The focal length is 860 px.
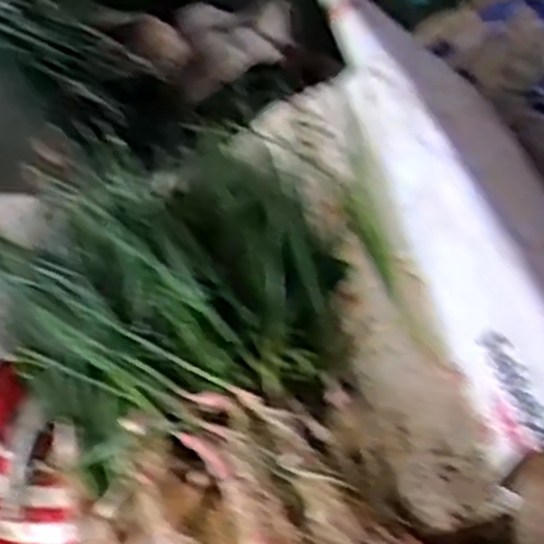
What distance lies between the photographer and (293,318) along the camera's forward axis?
838mm

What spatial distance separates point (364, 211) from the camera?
95.0 centimetres

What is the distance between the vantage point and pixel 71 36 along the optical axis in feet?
4.756

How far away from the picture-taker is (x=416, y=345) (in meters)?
0.840

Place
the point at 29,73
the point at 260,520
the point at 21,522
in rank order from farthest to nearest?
the point at 29,73
the point at 21,522
the point at 260,520

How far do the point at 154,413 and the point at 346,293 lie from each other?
0.245m

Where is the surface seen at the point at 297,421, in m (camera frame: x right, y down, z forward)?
(0.022, 0.131, 0.736)

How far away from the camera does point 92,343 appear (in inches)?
32.05

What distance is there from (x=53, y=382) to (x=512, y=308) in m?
0.435

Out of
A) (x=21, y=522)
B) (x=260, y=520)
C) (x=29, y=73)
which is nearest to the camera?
(x=260, y=520)

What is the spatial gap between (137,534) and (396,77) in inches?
19.08

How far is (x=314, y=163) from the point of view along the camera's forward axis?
98.6 centimetres

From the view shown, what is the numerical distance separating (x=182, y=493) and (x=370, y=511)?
164mm

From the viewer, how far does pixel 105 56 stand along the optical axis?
145.8 cm

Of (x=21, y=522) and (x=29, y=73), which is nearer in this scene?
(x=21, y=522)

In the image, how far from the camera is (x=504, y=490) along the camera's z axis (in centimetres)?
76.2

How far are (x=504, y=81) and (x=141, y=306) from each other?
1.705 feet

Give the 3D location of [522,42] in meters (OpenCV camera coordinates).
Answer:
(0.285, -0.259, 1.027)

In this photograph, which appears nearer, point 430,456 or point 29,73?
point 430,456

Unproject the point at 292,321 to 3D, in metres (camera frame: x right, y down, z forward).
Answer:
(0.019, 0.049, 0.836)

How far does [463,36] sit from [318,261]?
15.68 inches

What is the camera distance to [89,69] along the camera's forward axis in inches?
57.27
